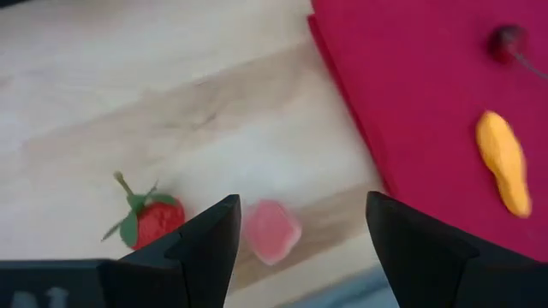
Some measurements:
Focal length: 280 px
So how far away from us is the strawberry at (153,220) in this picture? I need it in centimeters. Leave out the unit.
14.0

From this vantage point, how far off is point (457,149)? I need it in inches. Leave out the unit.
7.2

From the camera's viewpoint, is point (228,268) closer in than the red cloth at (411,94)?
yes

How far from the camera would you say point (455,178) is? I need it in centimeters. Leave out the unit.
17.9

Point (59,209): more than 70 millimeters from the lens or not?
yes

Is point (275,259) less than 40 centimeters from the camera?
yes

